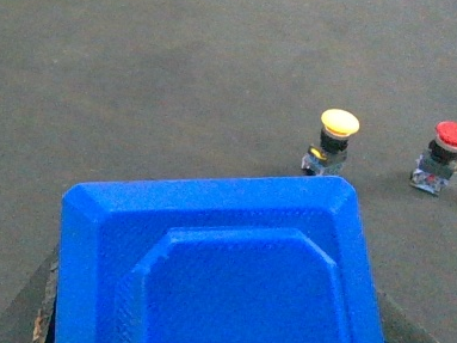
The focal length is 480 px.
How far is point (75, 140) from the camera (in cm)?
57.6
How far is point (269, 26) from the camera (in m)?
0.928
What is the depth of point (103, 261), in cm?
6.8
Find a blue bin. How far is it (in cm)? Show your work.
Location: (217, 301)
Endpoints: (59, 299), (375, 299)
Apparent span = 375 - 59 = 316 px
Physical span ≈ 4.6 cm
Depth = focal length * physical span / apparent span = 480 * 4.6 / 316 = 7.0 cm
